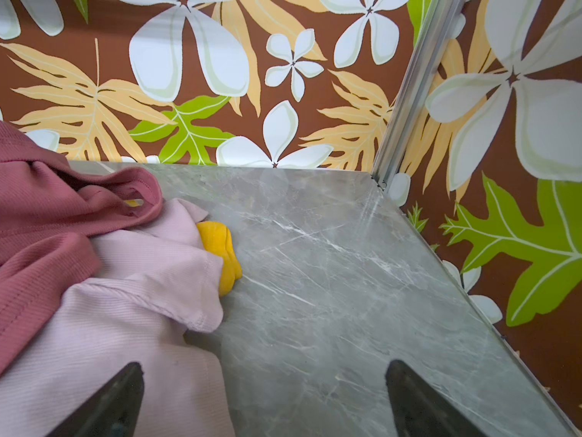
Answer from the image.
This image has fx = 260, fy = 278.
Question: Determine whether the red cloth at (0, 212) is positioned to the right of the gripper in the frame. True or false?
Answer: false

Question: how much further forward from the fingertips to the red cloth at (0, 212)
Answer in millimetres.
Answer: 70 mm more.

